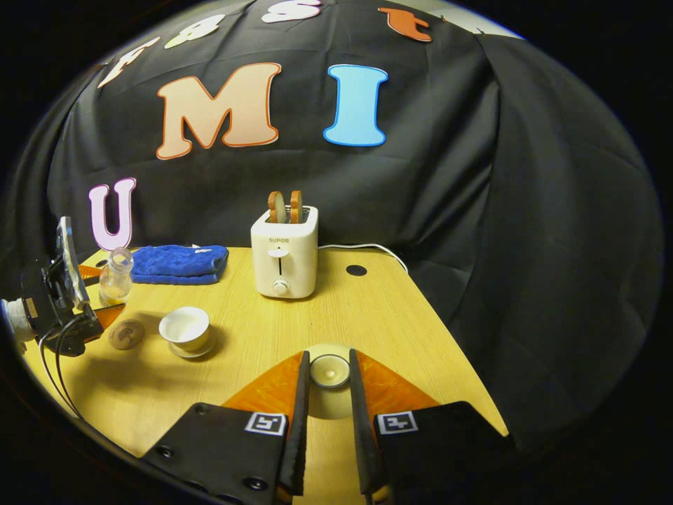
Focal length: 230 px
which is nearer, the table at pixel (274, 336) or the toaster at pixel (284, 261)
the table
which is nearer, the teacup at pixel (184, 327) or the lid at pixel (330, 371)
the lid
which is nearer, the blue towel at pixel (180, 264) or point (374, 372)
point (374, 372)
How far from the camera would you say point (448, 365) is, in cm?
28 cm
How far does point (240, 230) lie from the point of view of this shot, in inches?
25 in
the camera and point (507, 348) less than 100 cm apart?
yes
